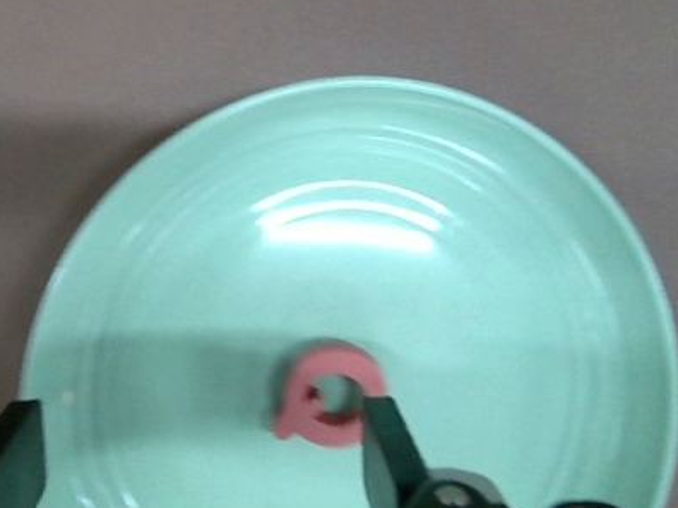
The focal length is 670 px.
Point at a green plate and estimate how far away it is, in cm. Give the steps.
Location: (380, 279)
Endpoints: (21, 376), (661, 285)
Size in pixels = sqrt((661 - 21)^2 + (376 - 285)^2) = 646 px
True size: about 19.4 cm
Depth = focal length * true size / size in pixels = 670 * 19.4 / 646 = 20.1 cm
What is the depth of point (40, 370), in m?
0.188
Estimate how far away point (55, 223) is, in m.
0.206
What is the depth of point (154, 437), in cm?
20.4
